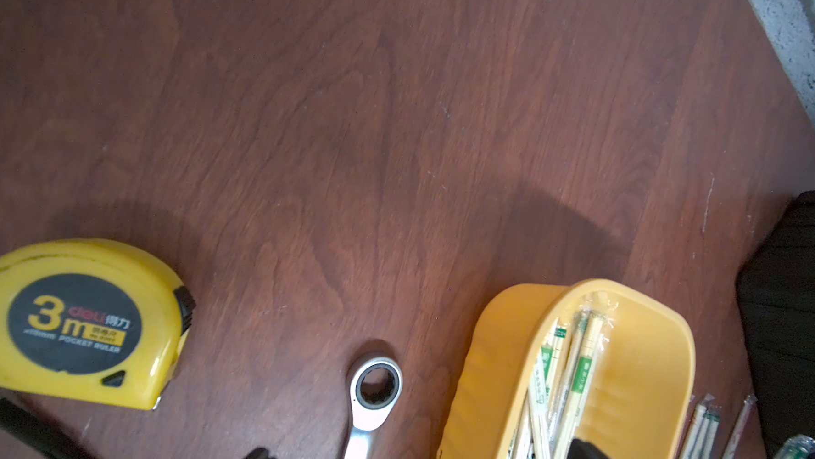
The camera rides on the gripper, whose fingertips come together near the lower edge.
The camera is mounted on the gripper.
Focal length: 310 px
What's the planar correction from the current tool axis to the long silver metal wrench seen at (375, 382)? left 31 millimetres / down 49 millimetres
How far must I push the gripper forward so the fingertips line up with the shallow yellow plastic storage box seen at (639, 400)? 109 millimetres
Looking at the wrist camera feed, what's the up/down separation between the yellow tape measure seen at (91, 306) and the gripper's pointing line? up 30 millimetres
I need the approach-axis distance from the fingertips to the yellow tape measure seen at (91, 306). 30 millimetres
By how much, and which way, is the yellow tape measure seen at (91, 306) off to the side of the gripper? left 119 millimetres
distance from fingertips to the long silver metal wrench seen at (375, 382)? 95 millimetres
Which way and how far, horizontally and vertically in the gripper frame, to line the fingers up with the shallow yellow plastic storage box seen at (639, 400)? right 164 millimetres / down 101 millimetres
